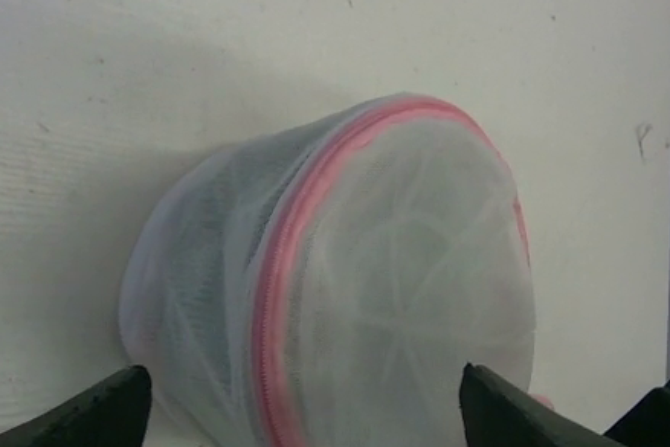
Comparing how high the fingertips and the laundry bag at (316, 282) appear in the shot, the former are lower.
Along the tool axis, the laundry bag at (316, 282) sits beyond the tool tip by 3 cm.
